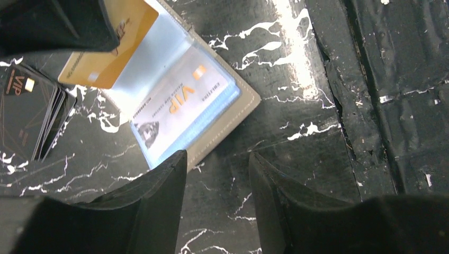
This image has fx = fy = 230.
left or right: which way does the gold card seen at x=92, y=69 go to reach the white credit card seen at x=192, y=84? Right
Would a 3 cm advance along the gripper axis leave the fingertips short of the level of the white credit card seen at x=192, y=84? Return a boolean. True
